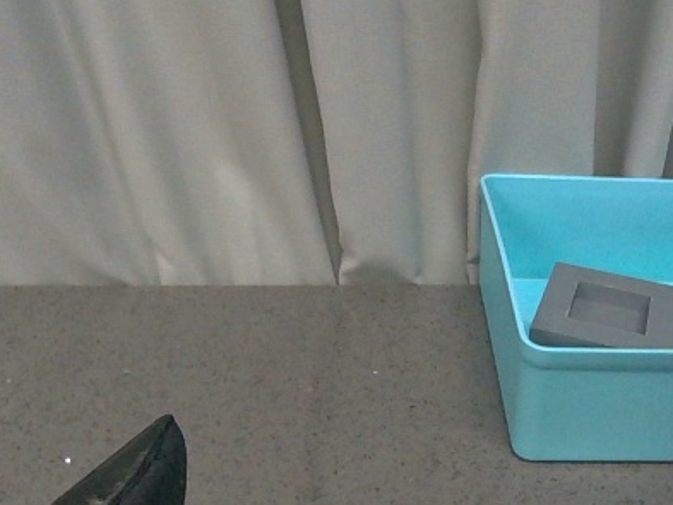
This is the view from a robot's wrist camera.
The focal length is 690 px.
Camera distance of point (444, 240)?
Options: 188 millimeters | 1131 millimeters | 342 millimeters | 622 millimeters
622 millimeters
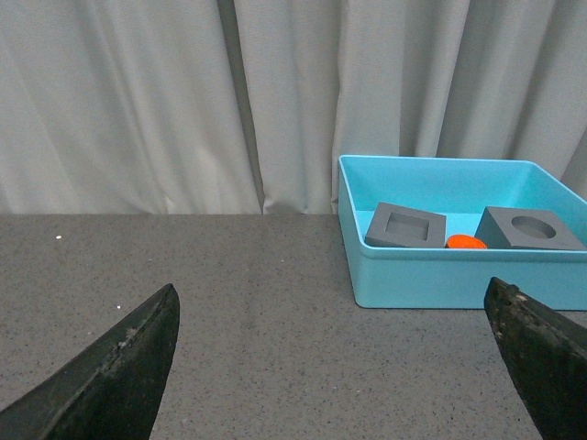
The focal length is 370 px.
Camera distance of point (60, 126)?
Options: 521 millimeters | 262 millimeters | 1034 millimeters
521 millimeters
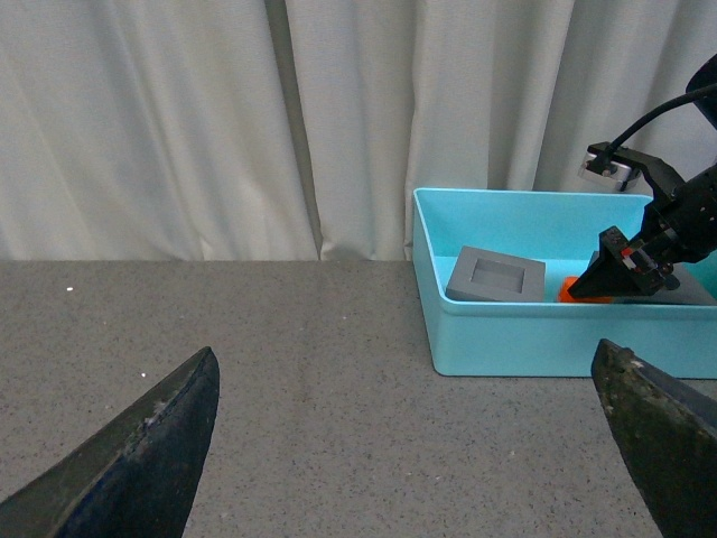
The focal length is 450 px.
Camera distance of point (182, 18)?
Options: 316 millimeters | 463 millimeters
463 millimeters
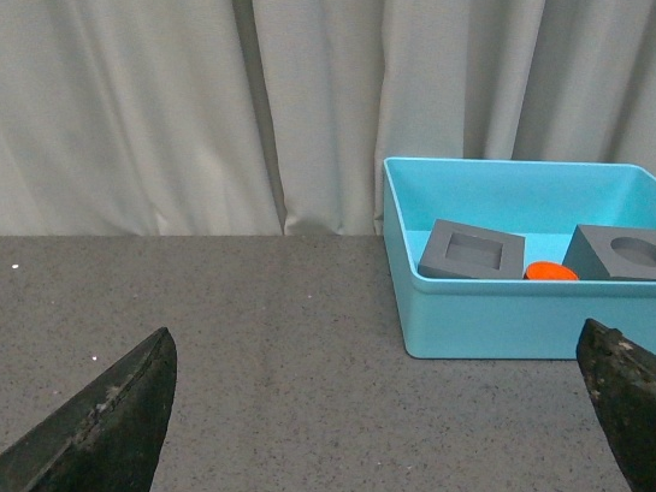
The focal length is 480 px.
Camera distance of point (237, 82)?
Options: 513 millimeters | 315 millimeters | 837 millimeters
513 millimeters
